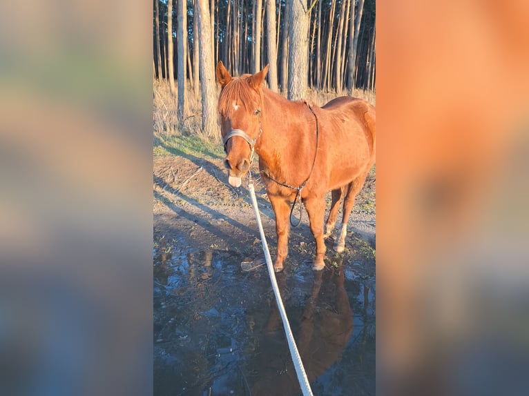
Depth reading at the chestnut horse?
~3.28 meters
